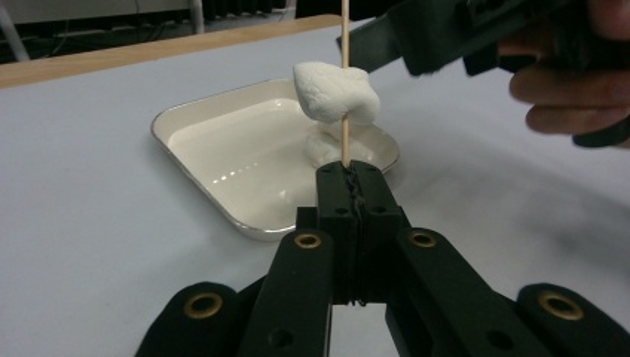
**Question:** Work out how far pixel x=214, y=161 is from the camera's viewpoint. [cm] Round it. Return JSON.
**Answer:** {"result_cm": 24}

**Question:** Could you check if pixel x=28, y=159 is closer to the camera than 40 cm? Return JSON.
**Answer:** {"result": true}

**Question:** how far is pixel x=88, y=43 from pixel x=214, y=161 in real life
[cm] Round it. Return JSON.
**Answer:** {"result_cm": 189}

